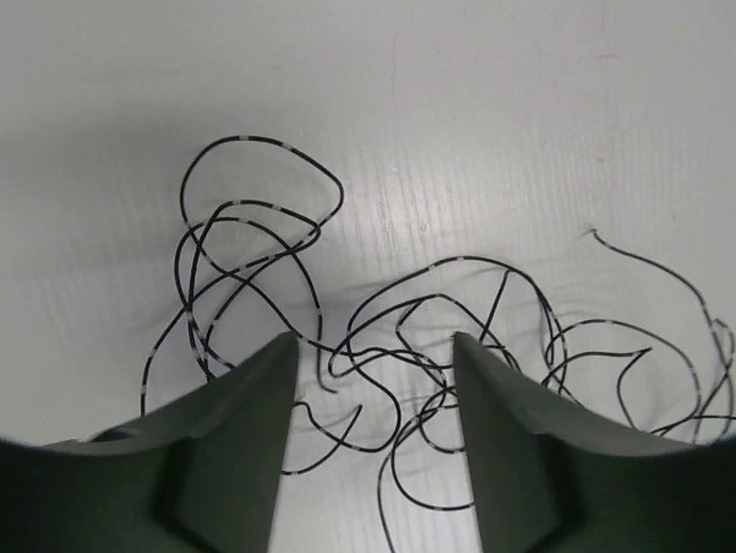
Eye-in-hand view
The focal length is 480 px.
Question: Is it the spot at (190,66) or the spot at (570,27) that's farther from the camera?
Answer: My answer is the spot at (570,27).

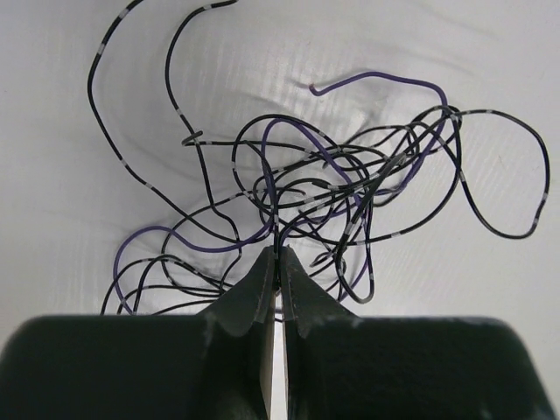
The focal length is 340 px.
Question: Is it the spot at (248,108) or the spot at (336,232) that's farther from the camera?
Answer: My answer is the spot at (336,232).

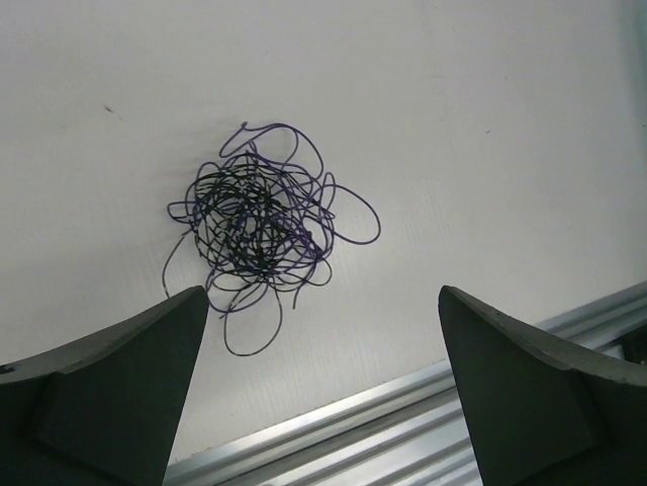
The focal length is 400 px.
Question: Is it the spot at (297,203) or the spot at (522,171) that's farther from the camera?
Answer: My answer is the spot at (522,171).

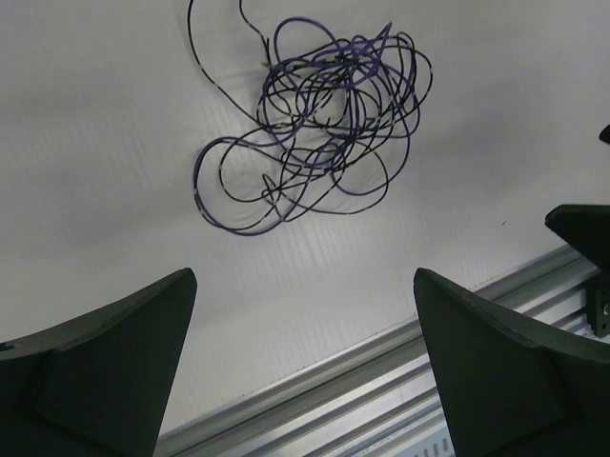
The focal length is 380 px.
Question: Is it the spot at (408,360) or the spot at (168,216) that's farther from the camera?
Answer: My answer is the spot at (408,360).

